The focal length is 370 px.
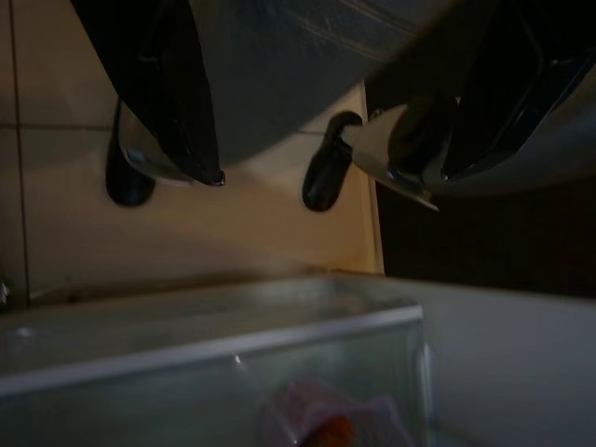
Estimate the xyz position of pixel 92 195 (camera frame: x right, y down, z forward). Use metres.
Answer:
(-0.305, -0.051, 0.546)

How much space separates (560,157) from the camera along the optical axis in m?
0.254

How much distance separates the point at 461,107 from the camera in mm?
100

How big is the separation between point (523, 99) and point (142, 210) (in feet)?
1.889

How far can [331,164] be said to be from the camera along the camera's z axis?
662 millimetres

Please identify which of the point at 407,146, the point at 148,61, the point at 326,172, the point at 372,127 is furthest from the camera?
the point at 326,172

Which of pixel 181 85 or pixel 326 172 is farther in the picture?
pixel 326 172

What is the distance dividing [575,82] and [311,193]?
60.8 centimetres

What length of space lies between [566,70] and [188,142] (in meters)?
0.079

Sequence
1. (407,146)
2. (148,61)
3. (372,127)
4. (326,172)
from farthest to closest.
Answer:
(326,172) > (372,127) > (407,146) > (148,61)

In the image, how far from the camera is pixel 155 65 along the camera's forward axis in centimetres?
6.7

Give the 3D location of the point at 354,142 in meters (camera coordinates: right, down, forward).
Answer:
(0.083, -0.127, 0.542)

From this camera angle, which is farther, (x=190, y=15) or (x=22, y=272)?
(x=22, y=272)

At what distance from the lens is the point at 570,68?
0.225 feet

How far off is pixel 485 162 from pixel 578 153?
210 millimetres

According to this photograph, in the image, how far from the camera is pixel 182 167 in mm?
97

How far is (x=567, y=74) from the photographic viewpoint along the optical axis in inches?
2.74

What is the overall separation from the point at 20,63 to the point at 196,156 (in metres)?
0.593

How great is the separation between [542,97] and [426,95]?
1.117ft

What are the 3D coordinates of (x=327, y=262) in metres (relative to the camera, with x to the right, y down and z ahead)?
(0.056, 0.062, 0.703)

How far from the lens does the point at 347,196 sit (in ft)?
2.364

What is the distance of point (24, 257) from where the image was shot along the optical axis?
51.2 cm

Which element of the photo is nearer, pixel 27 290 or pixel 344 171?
pixel 27 290
